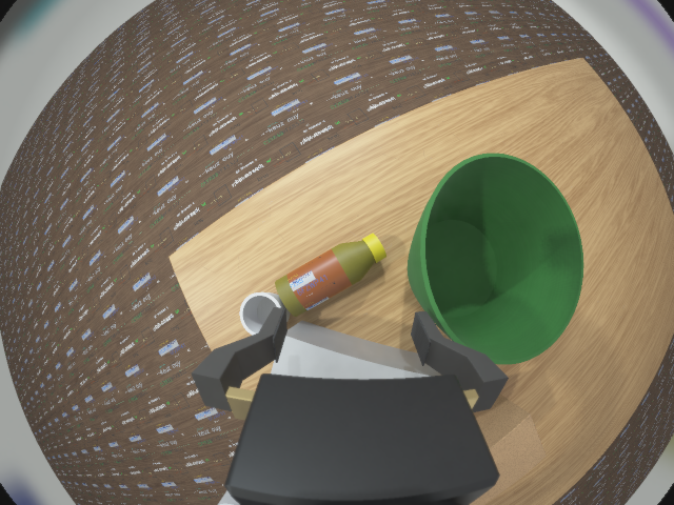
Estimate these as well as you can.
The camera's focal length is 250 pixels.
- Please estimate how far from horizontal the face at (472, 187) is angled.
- 81°
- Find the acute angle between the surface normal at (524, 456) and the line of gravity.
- 0°
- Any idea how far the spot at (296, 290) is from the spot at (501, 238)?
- 0.241 m
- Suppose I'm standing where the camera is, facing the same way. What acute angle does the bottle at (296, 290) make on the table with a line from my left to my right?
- 30°
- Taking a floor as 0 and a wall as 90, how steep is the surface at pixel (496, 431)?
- 90°
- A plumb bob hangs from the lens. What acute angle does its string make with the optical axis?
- 8°
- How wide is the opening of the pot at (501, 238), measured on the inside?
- 0.157 m
